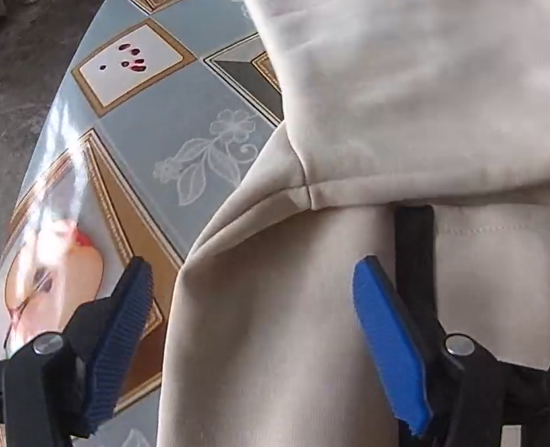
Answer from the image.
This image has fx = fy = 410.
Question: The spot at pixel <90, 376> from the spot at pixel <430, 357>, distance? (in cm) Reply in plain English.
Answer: Approximately 6.7 cm.

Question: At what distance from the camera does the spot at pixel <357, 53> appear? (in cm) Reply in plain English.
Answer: Close to 17.6 cm.

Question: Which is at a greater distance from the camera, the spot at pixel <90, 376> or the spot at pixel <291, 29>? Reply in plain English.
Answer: The spot at pixel <291, 29>, by depth.

